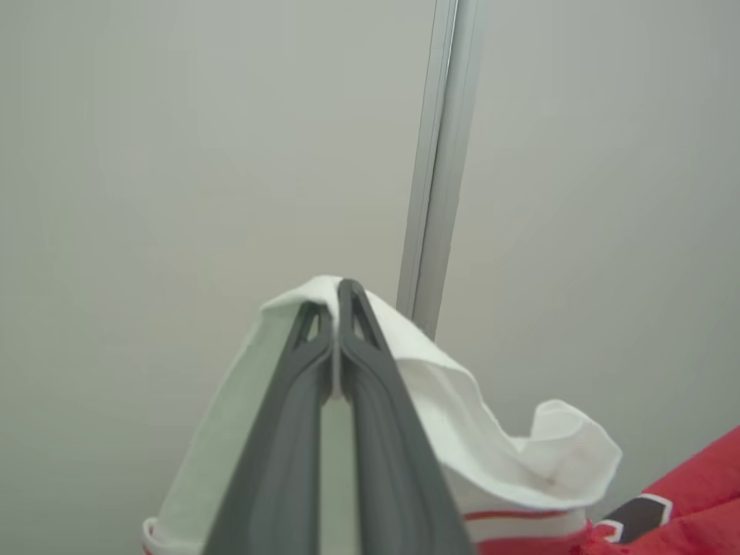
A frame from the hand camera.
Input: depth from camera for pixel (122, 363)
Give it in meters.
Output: 0.432m
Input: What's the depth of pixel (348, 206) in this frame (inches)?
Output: 18.9in
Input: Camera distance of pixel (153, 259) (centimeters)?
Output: 41.8cm
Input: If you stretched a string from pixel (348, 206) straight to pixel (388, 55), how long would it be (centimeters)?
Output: 19.1cm
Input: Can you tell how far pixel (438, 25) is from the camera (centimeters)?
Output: 46.8cm
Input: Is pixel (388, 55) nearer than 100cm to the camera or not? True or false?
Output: true
